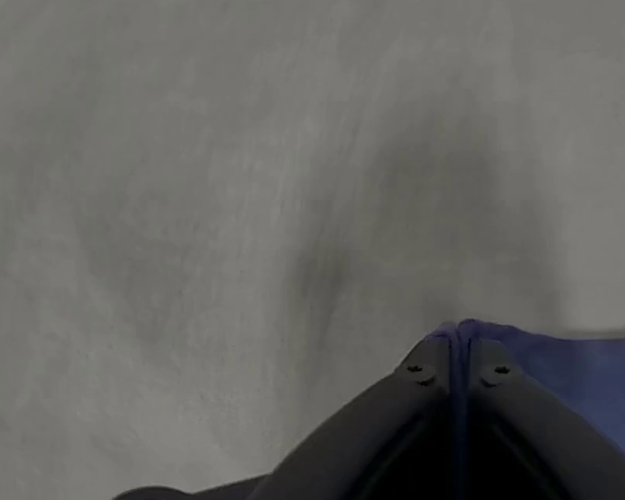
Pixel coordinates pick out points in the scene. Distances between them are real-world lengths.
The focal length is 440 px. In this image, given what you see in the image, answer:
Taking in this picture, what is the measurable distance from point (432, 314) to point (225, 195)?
10.0cm

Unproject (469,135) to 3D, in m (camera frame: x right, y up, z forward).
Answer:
(0.066, 0.048, 0.174)

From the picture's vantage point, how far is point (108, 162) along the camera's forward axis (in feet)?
0.71

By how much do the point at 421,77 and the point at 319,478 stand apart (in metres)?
0.18

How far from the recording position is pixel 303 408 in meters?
0.16

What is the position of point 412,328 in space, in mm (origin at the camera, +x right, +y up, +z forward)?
(34, -29, 156)

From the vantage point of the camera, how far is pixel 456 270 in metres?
0.16

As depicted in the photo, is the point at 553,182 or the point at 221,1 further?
the point at 221,1

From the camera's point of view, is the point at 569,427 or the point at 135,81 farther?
the point at 135,81

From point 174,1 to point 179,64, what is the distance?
6.7cm

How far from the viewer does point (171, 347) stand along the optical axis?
17.6 centimetres

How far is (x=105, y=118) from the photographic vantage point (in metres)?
0.23

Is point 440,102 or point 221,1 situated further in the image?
point 221,1

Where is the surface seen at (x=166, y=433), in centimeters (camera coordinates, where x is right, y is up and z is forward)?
(-6.1, -7.2, 16.5)

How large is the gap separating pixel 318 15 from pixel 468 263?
0.16 meters

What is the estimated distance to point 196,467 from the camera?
158 mm

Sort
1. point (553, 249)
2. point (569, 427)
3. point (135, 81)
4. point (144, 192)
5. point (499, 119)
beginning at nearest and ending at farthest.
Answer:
1. point (569, 427)
2. point (553, 249)
3. point (499, 119)
4. point (144, 192)
5. point (135, 81)

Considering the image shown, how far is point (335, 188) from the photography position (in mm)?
181

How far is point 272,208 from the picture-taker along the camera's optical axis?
0.18 m

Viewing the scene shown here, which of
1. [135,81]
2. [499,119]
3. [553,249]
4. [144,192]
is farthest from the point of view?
[135,81]

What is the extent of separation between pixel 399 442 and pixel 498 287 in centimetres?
9.2

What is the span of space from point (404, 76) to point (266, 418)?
0.519 feet

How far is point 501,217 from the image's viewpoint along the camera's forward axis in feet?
0.52
